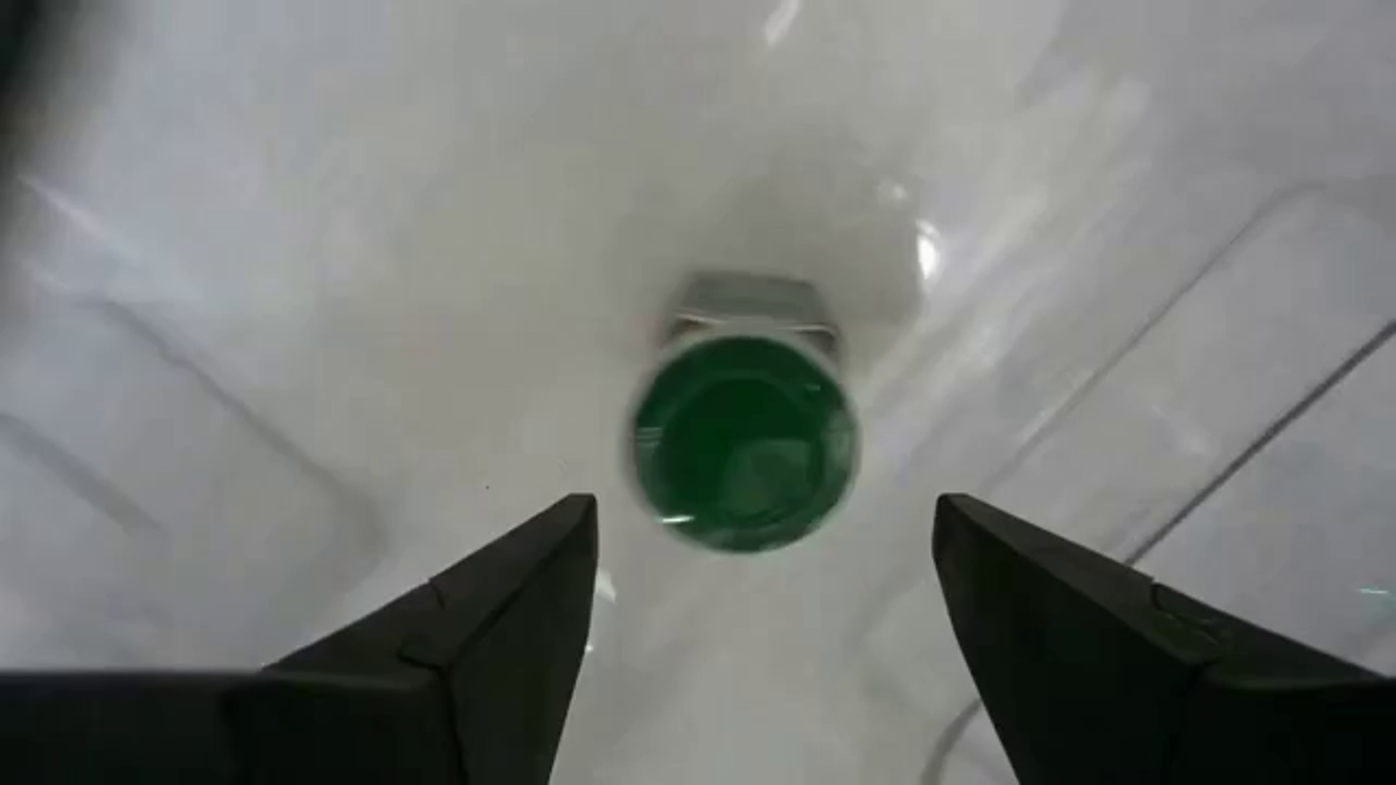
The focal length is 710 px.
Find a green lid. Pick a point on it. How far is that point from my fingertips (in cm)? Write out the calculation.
Where the fingertips would meet: at (769, 523), depth ≈ 11.0 cm
Green lid: at (744, 432), depth ≈ 13.8 cm
Ahead = object depth - fingertip depth = 13.8 - 11.0 = 2.8 cm
Right of the fingertips ≈ -0.2 cm
Down from the fingertips ≈ -1.3 cm
Distance = sqrt(ahead^2 + right^2 + down^2) = sqrt(2.8^2 + (-0.2)^2 + (-1.3)^2) = 3.1 cm
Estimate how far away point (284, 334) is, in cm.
25.2
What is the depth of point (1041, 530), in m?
0.091
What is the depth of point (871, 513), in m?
0.256
